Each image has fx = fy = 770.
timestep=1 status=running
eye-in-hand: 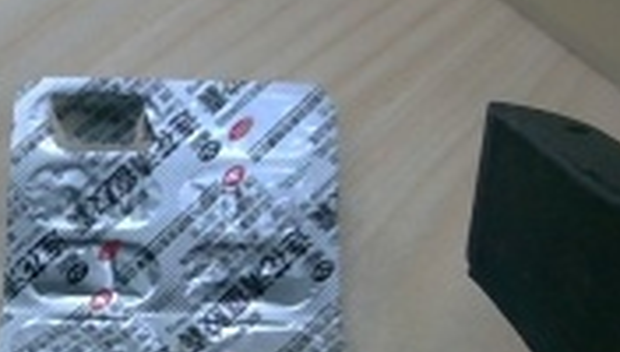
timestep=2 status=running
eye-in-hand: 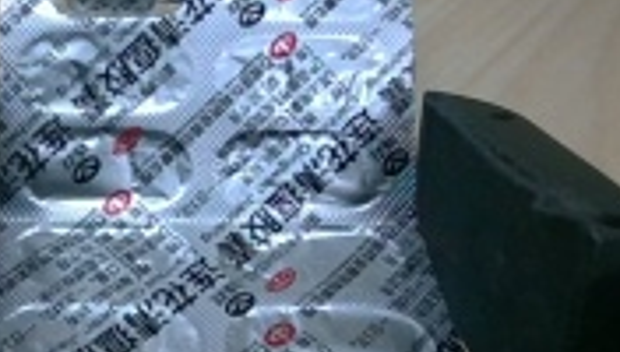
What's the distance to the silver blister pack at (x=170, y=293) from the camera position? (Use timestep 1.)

Roughly 12.8 cm.

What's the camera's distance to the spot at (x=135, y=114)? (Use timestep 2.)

I'd estimate 8.5 cm.

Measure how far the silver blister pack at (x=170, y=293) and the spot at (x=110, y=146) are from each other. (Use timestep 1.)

Roughly 2.7 cm in a straight line.

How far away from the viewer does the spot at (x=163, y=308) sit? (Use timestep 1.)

Depth: 12.7 cm.

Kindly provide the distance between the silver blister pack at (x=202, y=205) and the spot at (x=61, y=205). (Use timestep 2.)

Estimated: 1.6 cm.

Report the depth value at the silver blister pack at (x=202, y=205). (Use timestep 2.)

It's 8.6 cm away.

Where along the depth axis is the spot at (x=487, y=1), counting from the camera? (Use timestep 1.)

Estimated at 18.0 cm.

